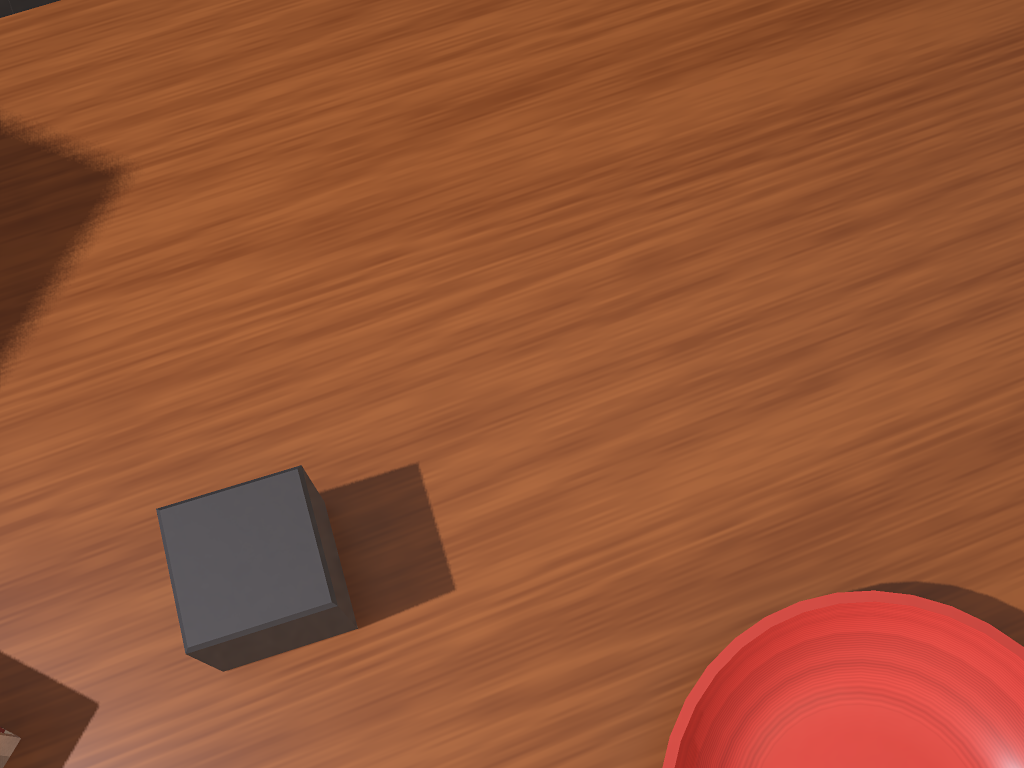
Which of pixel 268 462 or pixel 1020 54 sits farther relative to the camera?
pixel 1020 54

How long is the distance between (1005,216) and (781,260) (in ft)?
0.260

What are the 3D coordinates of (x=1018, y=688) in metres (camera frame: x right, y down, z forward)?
(0.136, 0.082, 0.288)

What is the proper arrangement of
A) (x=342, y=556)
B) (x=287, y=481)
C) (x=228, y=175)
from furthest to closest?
(x=228, y=175) > (x=342, y=556) > (x=287, y=481)

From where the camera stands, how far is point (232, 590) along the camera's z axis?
0.277 m

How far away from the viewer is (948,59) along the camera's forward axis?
0.387 meters

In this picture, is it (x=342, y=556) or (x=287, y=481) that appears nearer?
(x=287, y=481)

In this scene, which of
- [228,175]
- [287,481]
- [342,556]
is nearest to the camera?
[287,481]

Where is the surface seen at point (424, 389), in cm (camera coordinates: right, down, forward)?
(-2.8, 0.2, 34.1)

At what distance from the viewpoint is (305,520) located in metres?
0.284

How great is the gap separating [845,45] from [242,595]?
0.933 feet

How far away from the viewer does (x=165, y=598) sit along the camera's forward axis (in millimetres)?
317

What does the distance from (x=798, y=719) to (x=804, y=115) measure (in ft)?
0.676

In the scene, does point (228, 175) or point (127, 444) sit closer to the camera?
point (127, 444)

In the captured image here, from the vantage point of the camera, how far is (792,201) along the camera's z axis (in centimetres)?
36.6

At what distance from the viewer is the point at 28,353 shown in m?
0.346

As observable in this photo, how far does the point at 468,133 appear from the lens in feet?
1.235

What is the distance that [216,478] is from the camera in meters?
0.330

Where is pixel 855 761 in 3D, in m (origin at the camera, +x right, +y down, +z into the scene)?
(0.095, 0.104, 0.295)

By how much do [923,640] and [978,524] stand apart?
0.049 metres

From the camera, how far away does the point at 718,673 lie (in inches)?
11.18

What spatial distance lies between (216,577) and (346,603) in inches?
1.54

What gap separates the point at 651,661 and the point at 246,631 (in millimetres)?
115
